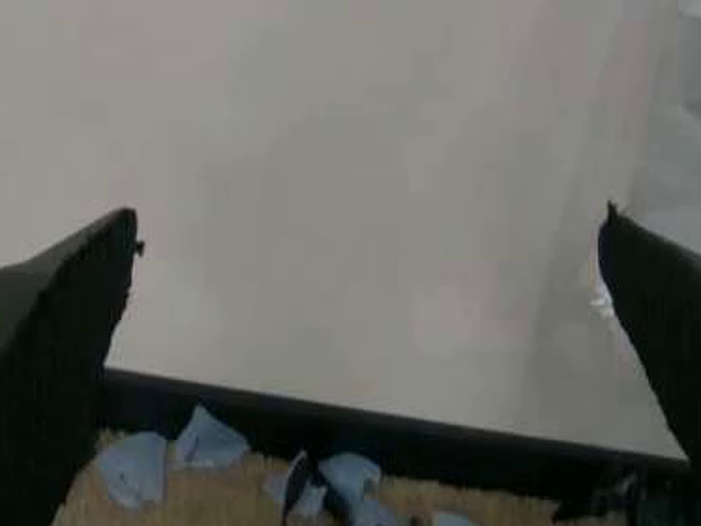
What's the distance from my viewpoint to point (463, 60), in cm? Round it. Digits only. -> 38
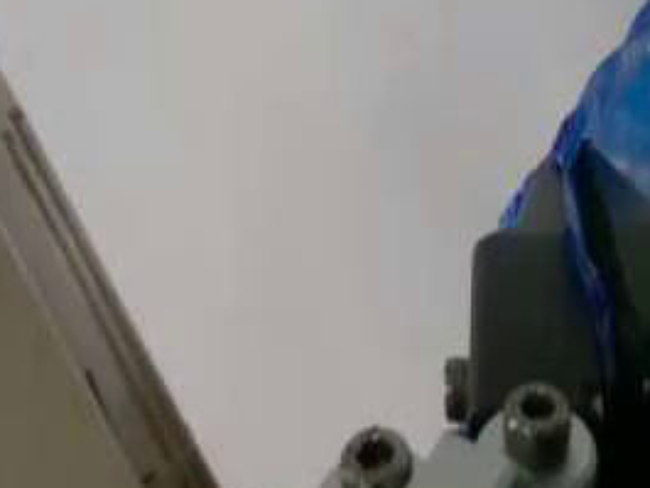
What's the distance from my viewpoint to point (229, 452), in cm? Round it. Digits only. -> 94
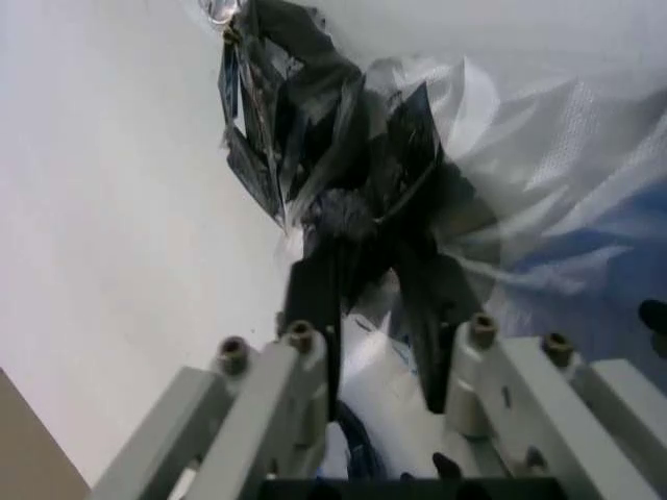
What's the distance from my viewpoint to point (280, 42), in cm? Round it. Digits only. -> 12
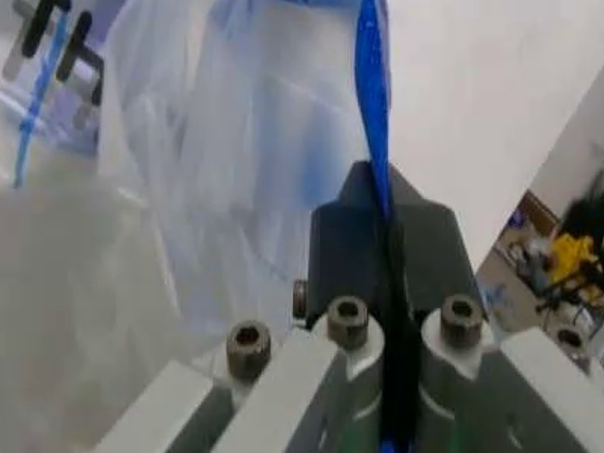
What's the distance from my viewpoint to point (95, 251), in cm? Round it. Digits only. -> 26
